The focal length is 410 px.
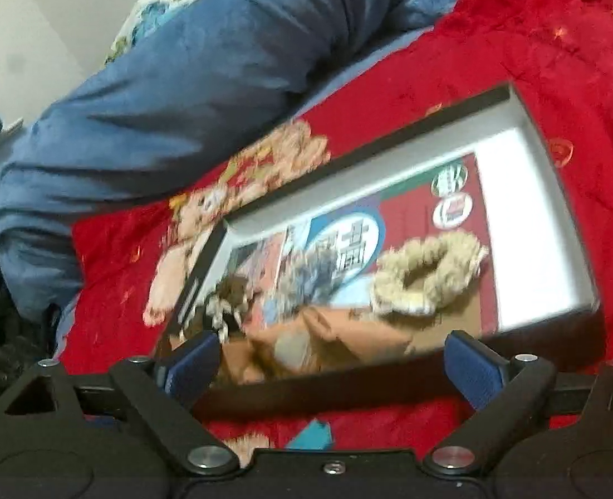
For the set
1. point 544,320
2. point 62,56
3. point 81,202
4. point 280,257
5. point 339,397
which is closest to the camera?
point 544,320

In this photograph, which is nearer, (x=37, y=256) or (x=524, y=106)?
(x=524, y=106)

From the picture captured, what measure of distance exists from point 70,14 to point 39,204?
99.7cm

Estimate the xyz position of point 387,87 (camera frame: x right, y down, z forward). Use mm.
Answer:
(106, -216, 518)

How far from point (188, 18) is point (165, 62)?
0.285 feet

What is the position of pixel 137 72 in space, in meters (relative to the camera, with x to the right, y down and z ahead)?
(-0.303, -0.309, 0.645)

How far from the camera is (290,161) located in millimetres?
535

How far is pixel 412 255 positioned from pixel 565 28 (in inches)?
12.95

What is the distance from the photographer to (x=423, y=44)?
0.552 metres

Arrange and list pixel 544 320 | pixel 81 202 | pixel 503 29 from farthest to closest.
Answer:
1. pixel 81 202
2. pixel 503 29
3. pixel 544 320

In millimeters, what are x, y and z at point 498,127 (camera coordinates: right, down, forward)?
(149, -95, 290)

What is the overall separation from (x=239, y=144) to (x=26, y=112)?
92.8 centimetres

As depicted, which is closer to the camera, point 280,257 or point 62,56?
point 280,257

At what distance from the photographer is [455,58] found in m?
0.448

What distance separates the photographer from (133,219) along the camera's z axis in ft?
2.296

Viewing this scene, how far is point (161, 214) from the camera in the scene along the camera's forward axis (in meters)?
0.687

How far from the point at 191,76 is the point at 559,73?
0.556 m

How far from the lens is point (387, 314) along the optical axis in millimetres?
241

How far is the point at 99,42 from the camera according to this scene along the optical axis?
1.243 meters

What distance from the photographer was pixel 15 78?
1067 mm

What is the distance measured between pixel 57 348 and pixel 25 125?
0.883 meters

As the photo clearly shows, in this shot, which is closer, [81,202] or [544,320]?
[544,320]

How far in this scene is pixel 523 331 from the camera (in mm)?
142
